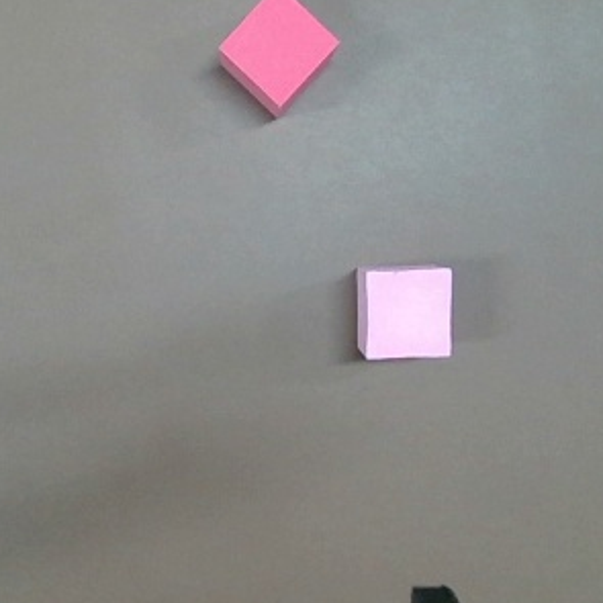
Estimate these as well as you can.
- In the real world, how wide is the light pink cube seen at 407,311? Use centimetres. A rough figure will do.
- approx. 7 cm
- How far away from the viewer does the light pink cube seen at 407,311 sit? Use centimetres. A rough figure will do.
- approx. 56 cm
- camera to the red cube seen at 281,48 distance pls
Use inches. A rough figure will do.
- approx. 22 in
